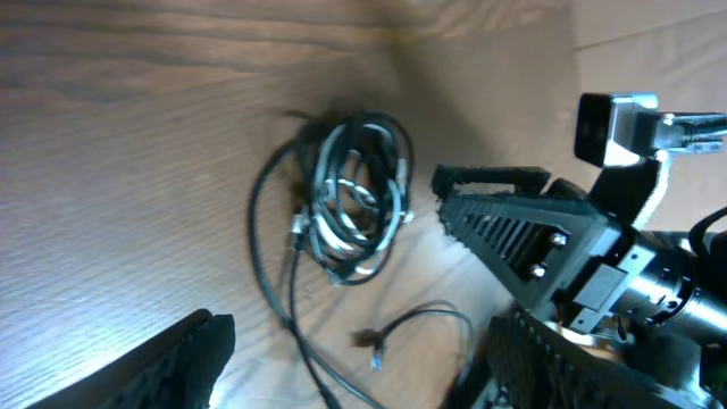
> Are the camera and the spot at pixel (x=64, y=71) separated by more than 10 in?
No
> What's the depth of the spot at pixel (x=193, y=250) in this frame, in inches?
8.8
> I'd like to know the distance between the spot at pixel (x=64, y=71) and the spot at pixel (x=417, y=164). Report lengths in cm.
28.5
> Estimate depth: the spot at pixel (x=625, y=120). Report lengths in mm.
190
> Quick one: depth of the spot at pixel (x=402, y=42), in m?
0.363
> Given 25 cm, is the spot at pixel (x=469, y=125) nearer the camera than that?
No
